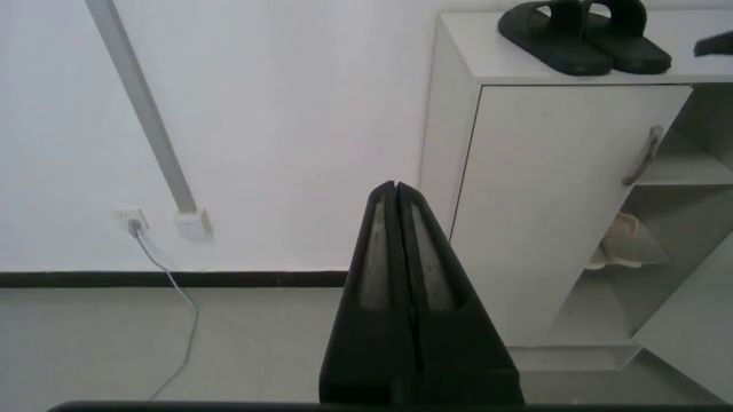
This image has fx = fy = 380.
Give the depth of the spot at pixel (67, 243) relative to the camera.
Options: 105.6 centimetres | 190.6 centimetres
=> 105.6 centimetres
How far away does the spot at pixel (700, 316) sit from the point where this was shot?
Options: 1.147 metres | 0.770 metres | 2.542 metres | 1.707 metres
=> 0.770 metres
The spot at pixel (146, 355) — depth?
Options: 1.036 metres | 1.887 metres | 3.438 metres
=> 1.036 metres
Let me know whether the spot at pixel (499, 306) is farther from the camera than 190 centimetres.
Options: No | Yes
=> No
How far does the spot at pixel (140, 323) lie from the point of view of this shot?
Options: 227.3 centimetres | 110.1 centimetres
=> 110.1 centimetres
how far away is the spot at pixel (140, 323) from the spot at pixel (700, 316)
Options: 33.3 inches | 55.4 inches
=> 55.4 inches
